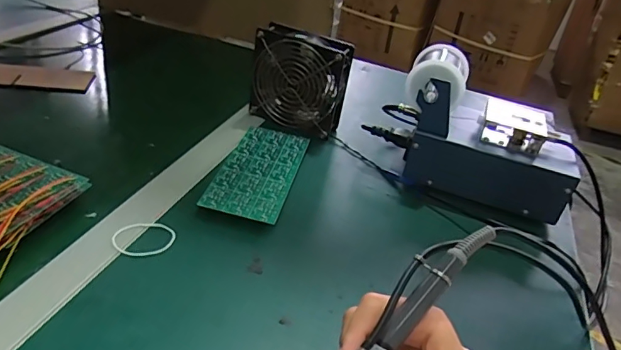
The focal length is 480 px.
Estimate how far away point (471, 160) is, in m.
0.51
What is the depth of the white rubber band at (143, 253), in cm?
43.2
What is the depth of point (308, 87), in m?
0.61
